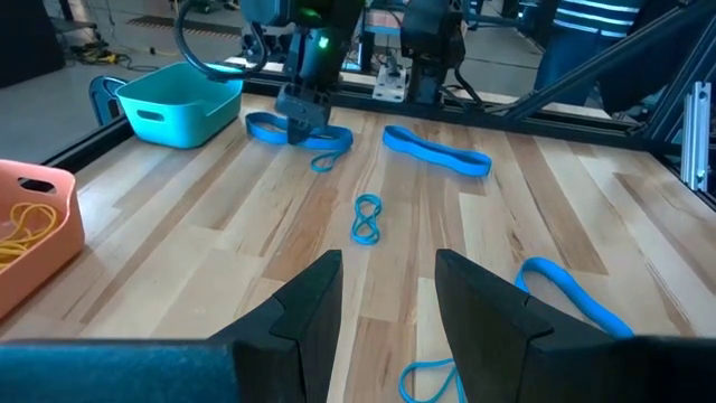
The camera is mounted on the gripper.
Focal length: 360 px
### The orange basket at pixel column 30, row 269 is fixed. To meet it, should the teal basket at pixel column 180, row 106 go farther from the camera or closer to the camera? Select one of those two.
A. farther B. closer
B

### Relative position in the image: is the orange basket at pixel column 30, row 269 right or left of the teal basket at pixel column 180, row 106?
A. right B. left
B

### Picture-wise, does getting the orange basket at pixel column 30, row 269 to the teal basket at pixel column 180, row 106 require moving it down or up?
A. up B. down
A

